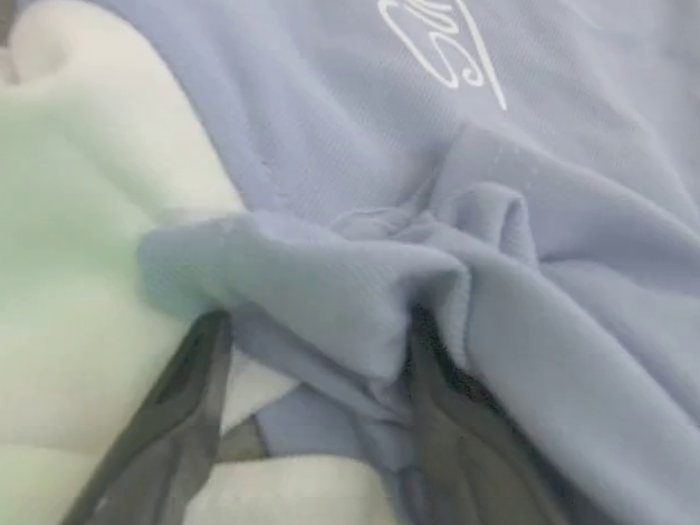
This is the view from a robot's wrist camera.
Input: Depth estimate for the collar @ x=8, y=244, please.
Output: 9.3 centimetres.
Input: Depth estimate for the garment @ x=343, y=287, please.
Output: 9.2 centimetres.
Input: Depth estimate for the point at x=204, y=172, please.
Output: 10.8 centimetres.
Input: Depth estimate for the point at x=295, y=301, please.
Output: 9.4 centimetres.
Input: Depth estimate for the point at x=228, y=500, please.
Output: 9.1 centimetres.
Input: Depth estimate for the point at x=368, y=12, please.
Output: 14.9 centimetres.
